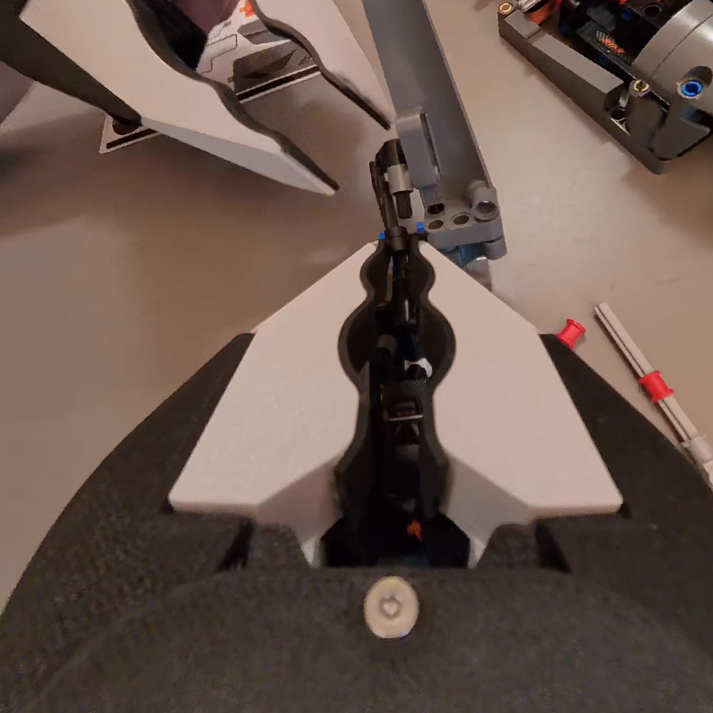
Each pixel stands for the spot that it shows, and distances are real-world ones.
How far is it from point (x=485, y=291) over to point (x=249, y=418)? 5.9 centimeters
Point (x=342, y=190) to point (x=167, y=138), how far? That's roughly 12.0 centimeters.
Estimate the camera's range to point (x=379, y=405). 14.5 centimeters or so.
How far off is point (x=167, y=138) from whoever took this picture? That's 25.2 centimeters.
